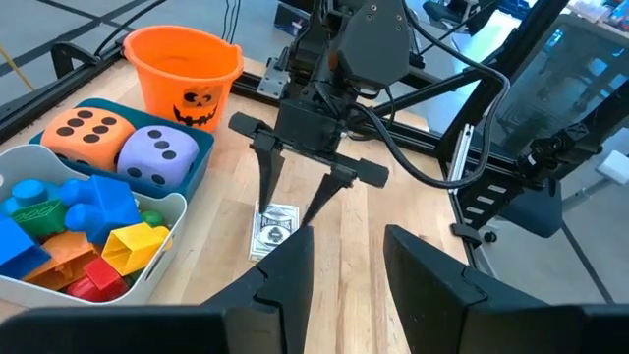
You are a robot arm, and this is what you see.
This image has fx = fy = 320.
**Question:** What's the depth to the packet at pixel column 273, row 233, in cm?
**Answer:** 43.6

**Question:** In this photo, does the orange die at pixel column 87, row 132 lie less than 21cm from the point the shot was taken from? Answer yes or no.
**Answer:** No.

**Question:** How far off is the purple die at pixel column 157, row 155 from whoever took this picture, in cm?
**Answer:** 38.8

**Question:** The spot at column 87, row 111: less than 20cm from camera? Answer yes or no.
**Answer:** No.

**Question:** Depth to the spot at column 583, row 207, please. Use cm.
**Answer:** 249.9

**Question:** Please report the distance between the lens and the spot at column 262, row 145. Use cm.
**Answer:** 33.8

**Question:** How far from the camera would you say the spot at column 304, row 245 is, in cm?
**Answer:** 8.8

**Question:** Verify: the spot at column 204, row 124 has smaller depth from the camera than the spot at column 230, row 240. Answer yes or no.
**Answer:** No.

